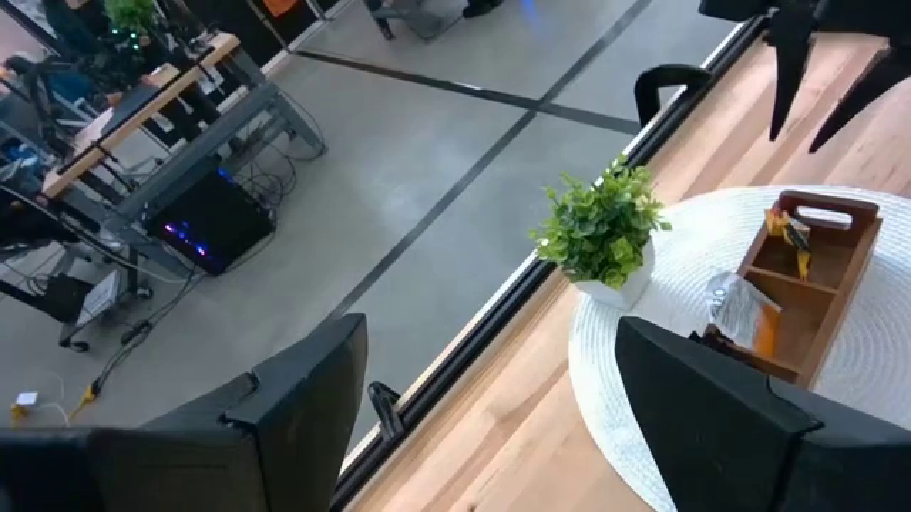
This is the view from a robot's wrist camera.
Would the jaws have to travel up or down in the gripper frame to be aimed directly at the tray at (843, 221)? Down.
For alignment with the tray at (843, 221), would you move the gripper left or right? Right.
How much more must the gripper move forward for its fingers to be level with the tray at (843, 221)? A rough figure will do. Approximately 297mm.
